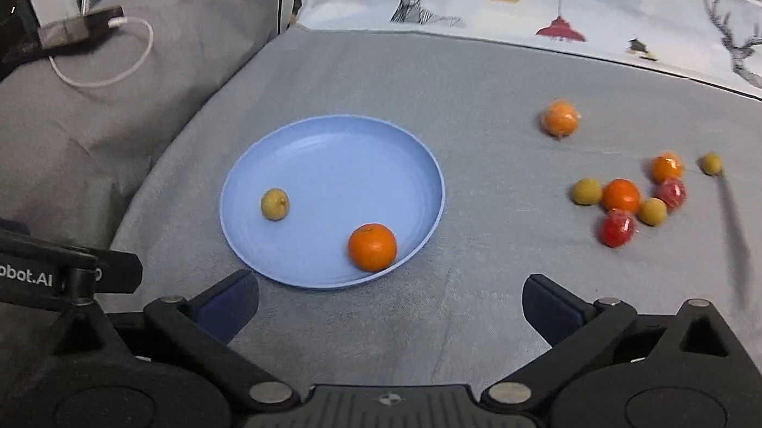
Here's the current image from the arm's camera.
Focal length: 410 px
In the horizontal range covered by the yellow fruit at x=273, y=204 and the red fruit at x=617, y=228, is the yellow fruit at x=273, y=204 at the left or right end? left
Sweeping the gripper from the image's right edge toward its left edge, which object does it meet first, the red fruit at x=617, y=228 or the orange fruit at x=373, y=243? the red fruit
